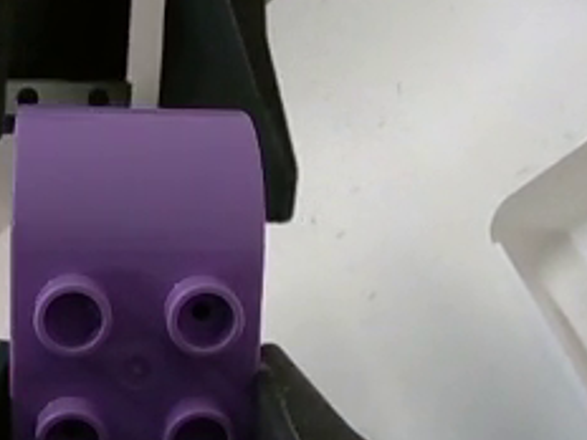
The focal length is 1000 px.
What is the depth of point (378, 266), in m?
0.527
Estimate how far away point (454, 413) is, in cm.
44.8
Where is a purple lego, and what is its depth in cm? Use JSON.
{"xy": [140, 218], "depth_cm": 12.3}
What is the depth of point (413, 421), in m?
0.464
